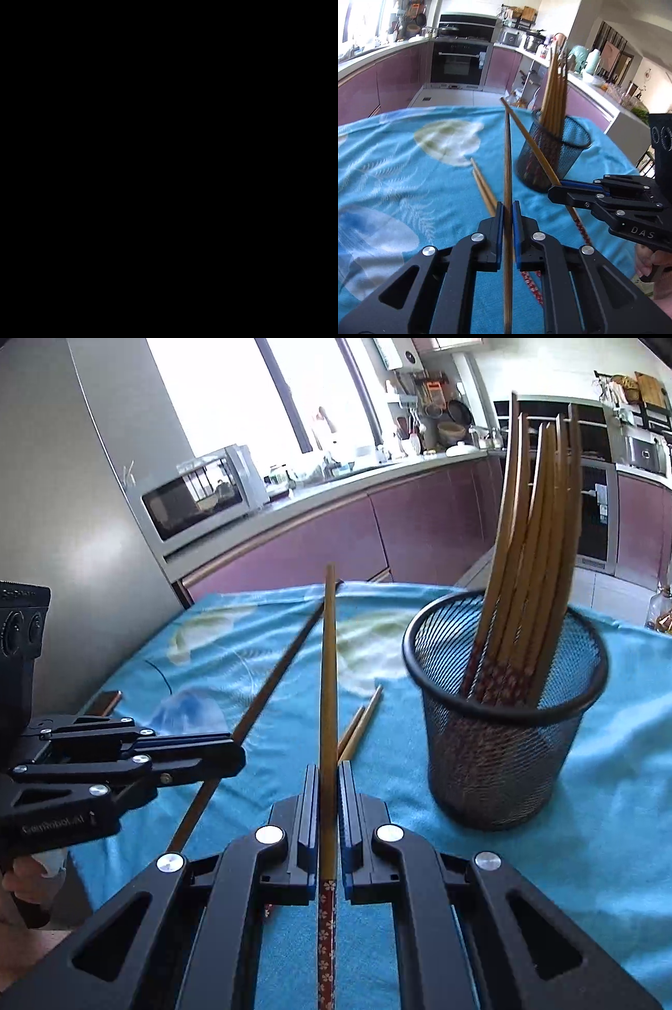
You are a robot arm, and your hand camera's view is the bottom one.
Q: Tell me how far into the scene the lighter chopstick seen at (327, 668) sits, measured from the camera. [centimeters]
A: 14.2 centimeters
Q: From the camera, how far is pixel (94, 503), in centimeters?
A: 39.5 centimeters
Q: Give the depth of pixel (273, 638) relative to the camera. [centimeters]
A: 36.9 centimeters
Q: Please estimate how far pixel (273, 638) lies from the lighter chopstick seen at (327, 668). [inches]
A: 9.5 inches
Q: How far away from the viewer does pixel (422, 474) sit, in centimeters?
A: 119.3 centimeters
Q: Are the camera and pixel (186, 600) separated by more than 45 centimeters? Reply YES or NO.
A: YES
